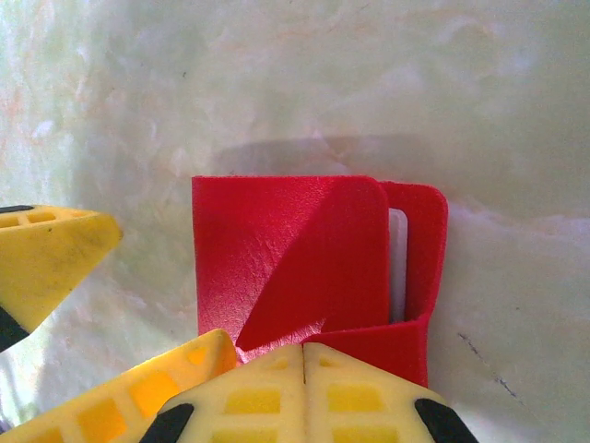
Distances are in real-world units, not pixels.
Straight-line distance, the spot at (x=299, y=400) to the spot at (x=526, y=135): 3 inches.
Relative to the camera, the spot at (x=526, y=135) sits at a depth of 3 inches.
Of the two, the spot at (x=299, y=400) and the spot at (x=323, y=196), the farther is the spot at (x=323, y=196).
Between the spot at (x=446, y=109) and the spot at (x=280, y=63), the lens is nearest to the spot at (x=446, y=109).
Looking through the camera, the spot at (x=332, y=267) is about 4 inches away.
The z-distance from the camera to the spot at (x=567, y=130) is 3 inches.
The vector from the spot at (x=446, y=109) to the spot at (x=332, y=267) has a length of 2 inches.
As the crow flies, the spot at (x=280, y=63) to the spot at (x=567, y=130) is 3 inches.
